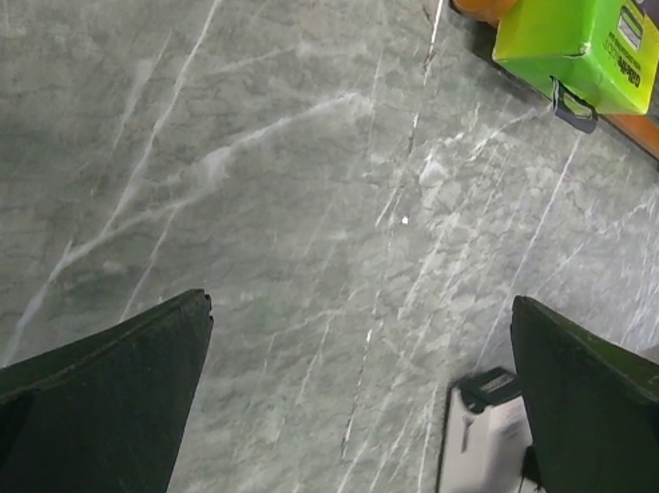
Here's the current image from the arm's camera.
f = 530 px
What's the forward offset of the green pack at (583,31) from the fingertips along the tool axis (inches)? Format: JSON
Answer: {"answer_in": 6.2}
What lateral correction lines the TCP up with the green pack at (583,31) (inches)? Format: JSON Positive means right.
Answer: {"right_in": 4.0}
